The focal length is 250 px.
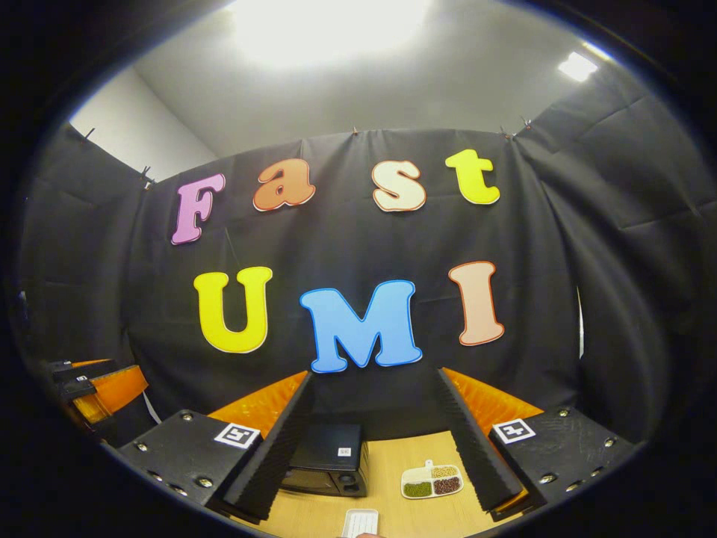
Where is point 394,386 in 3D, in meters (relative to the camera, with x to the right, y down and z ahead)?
(0.111, 0.421, 0.665)

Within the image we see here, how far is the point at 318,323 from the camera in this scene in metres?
0.709

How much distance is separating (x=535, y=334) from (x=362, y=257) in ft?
2.187

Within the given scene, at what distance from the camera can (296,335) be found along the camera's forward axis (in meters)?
0.697

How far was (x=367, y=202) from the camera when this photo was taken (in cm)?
76.0

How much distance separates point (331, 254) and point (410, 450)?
0.773 m

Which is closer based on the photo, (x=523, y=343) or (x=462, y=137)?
(x=523, y=343)

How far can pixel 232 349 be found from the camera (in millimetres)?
677

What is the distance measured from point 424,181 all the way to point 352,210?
28.2cm

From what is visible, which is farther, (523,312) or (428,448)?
(523,312)

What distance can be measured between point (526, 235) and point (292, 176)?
0.864 meters

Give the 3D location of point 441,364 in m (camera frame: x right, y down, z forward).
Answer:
(0.258, 0.340, 0.667)

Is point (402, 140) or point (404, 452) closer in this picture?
point (404, 452)

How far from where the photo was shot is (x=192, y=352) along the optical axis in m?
0.677

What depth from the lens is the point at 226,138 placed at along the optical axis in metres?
1.674

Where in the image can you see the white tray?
[359, 523]

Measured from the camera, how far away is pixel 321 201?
2.517 ft

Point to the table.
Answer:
(398, 463)

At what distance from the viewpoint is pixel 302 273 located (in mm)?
732
